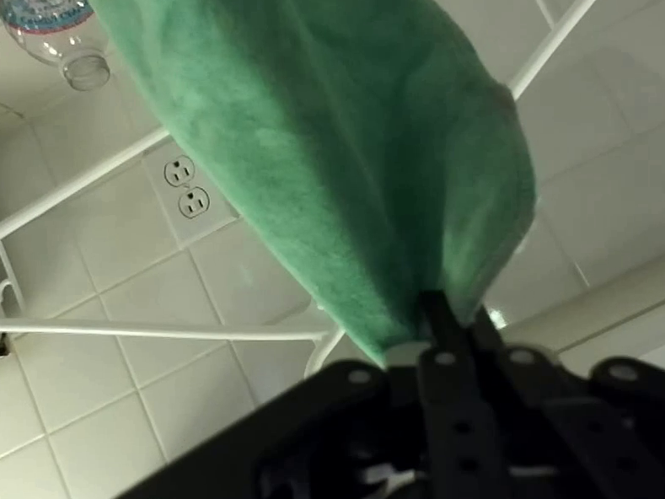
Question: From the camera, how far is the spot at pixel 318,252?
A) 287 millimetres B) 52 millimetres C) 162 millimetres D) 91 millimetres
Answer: C) 162 millimetres

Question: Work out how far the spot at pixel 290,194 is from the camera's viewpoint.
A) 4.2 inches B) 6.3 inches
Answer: B) 6.3 inches

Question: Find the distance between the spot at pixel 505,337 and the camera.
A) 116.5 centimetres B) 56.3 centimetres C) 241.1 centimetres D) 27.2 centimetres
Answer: B) 56.3 centimetres

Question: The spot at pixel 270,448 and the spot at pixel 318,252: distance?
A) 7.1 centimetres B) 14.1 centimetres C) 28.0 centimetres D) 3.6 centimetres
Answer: A) 7.1 centimetres

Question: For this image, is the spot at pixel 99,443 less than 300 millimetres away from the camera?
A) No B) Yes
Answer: A) No

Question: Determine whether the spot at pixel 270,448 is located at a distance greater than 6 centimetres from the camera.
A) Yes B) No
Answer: A) Yes

